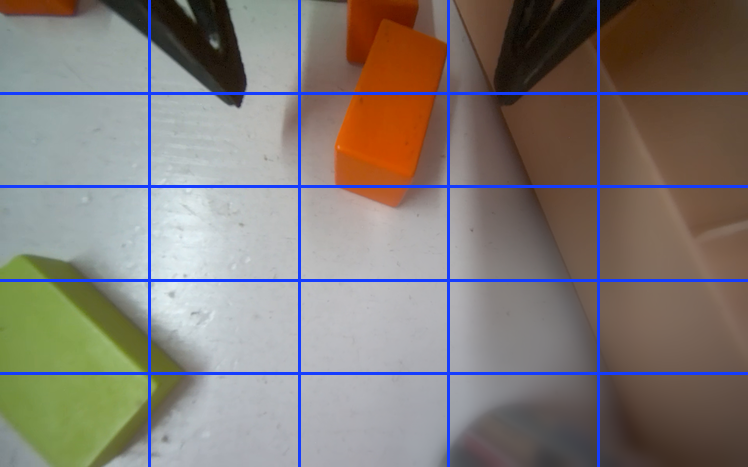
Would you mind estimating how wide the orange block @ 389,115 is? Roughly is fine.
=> 3 centimetres
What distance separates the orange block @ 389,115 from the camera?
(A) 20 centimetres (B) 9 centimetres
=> B
